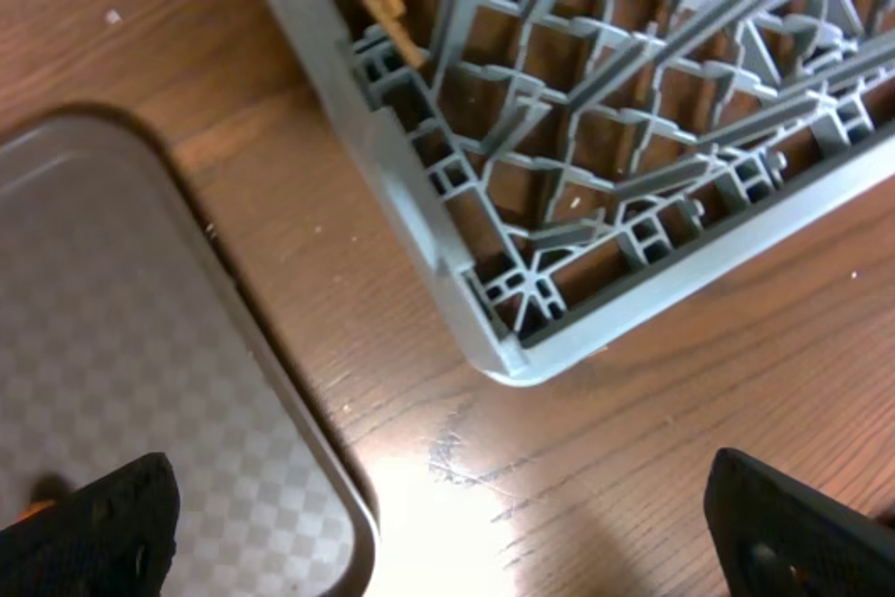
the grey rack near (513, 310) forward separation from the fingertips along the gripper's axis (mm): 195
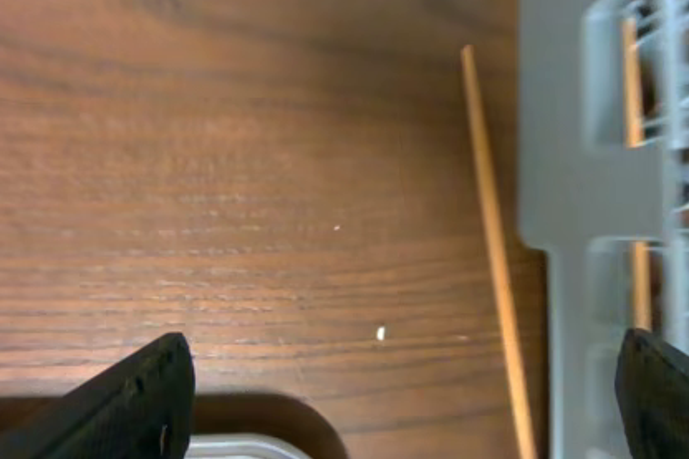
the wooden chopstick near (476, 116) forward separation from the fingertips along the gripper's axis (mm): 188
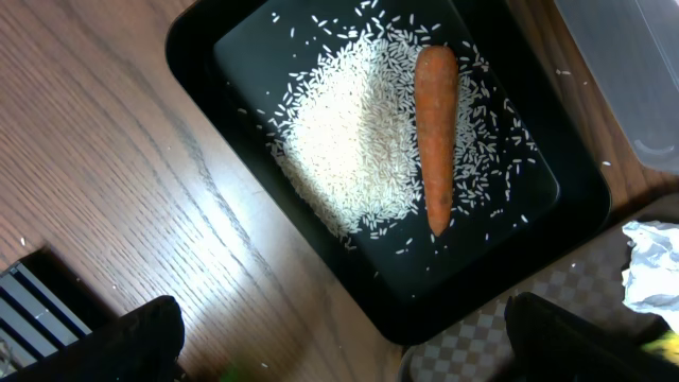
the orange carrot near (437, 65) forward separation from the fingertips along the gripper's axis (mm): 159
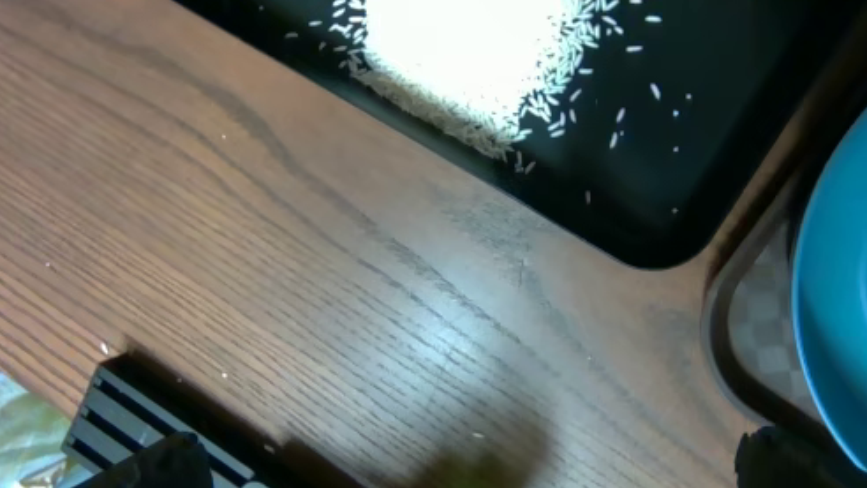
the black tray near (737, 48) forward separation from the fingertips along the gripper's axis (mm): 184
